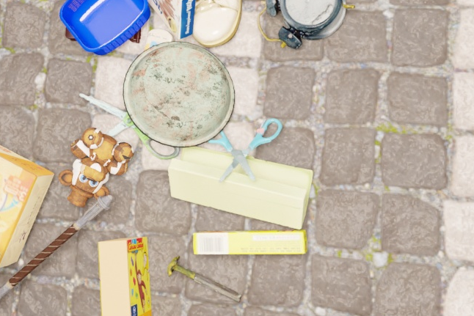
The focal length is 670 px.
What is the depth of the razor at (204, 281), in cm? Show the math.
Edge pixels: (167, 267), (241, 295)
True size across the view ~ 10.7 cm
Apparent size = sqrt((241 - 167)**2 + (295 - 267)**2) = 79 px
Depth = focal length * true size / apparent size = 670 * 10.7 / 79 = 90.7 cm
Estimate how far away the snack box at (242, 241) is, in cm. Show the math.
Edge pixels: (192, 244), (306, 242)
True size across the view ~ 15.1 cm
Apparent size = sqrt((306 - 192)**2 + (244 - 242)**2) = 114 px
Depth = focal length * true size / apparent size = 670 * 15.1 / 114 = 88.7 cm
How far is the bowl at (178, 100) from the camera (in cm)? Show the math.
Edge pixels: (123, 93), (234, 93)
True size across the view ~ 15.3 cm
Apparent size = 234 - 123 = 111 px
Depth = focal length * true size / apparent size = 670 * 15.3 / 111 = 92.4 cm
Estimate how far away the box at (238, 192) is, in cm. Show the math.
Edge pixels: (167, 169), (309, 199)
True size across the view ~ 19.5 cm
Apparent size = sqrt((309 - 167)**2 + (199 - 169)**2) = 145 px
Depth = focal length * true size / apparent size = 670 * 19.5 / 145 = 90.1 cm
